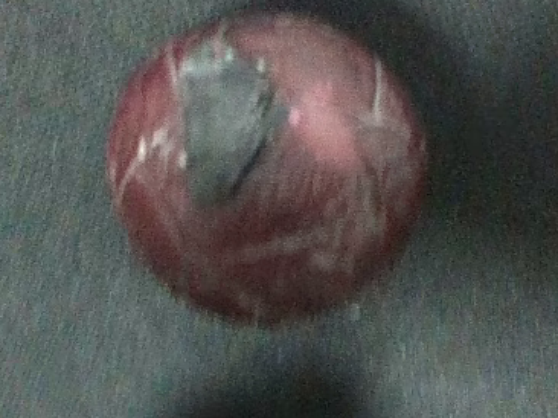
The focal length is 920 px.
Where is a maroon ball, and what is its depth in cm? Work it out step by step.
Pixel: (269, 145)
Endpoints: (125, 227), (409, 105)
Span in pixels = √((409 - 125)² + (227 - 105)²) = 309 px
Actual span ≈ 5.2 cm
Distance = focal length · actual span / span in pixels = 920 · 5.2 / 309 = 15.5 cm
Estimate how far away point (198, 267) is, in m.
0.151
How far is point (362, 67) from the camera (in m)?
0.152
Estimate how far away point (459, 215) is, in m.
0.198
